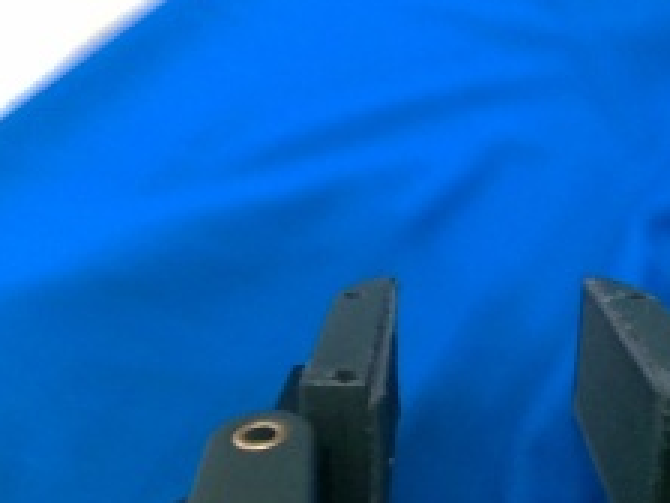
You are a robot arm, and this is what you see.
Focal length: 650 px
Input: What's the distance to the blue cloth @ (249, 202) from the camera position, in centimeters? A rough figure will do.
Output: 16 centimeters or so.
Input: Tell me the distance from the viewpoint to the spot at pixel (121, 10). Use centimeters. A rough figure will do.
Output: That's 21 centimeters.
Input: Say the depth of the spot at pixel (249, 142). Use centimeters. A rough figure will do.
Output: About 17 centimeters.
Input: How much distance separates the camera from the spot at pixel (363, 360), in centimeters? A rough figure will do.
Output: 8 centimeters or so.
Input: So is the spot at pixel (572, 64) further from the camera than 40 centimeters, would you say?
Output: no
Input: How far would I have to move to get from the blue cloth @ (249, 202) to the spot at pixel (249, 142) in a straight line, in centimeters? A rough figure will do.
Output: Best guess: 2 centimeters.
